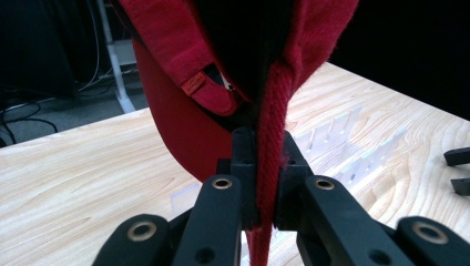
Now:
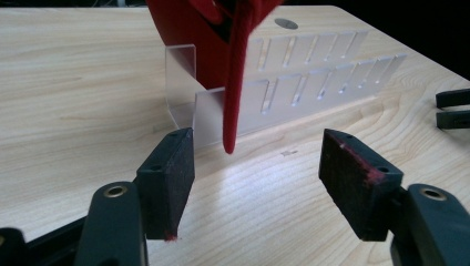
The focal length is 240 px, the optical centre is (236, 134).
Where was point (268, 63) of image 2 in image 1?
hidden
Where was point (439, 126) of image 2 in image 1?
[458, 192]
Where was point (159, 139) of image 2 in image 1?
out of view
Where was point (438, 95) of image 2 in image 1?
[446, 154]
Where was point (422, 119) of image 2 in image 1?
[437, 185]
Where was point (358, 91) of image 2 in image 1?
[366, 172]
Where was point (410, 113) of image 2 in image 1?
[423, 180]
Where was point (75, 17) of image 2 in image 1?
[79, 138]
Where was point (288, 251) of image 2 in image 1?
out of view
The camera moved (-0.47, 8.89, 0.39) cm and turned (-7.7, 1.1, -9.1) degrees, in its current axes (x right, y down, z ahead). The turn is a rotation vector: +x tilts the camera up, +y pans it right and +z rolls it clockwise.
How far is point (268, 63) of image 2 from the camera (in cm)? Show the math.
Same point in image 1: hidden, so can't triangulate
Estimated depth: about 28.4 cm
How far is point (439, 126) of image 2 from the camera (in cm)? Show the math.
Same point in image 1: (458, 192)
Lens distortion: small
With the camera's turn undone = (458, 192) rotated by (7.7, -1.1, 9.1) degrees = (434, 190)
Shift in y = 190 - 126 = 64 px
Pixels from centre = 190 - 134 = 56 px
Depth = (focal length * move down - pixels from centre * move ahead) / shift = (240 * 8.89 - 56 * 0.39) / 64 = (2133.6 - 21.84) / 64 = 2111.76 / 64 = 33.0 cm
